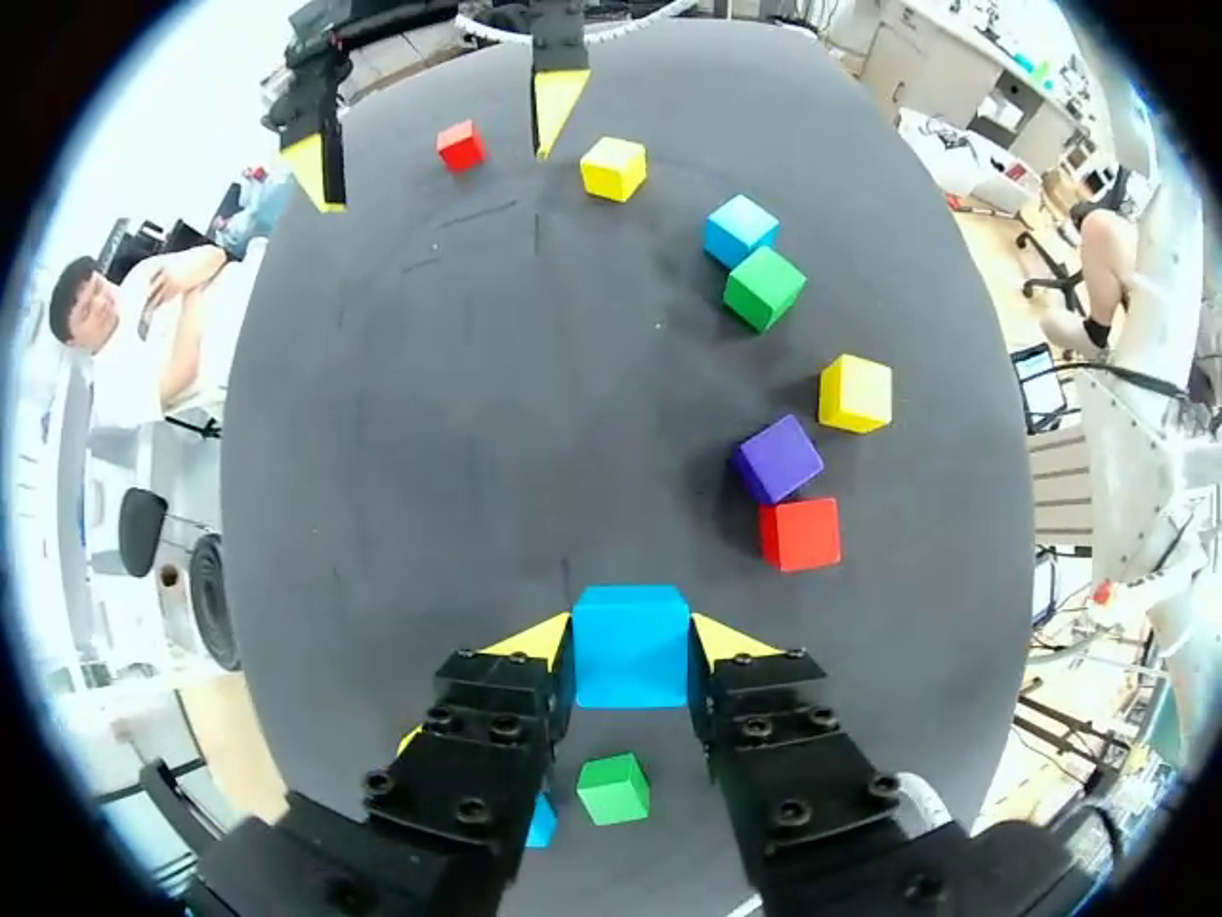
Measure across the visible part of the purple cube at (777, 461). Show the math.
Actual size ≈ 3.1 cm
Opposite edges: (758, 431), (795, 490)
Size in the image = sqrt((795 - 758)^2 + (490 - 431)^2) = 70 px
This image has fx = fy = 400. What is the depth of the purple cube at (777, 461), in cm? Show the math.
Depth = focal length * actual size / size in the image = 400 * 3.1 / 70 = 17.7 cm
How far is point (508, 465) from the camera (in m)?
0.209
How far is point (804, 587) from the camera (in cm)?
19.1
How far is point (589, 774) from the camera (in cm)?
17.1
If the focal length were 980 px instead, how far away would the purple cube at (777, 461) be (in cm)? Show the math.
Depth = focal length * actual size / size in the image = 980 * 3.1 / 70 = 43.4 cm
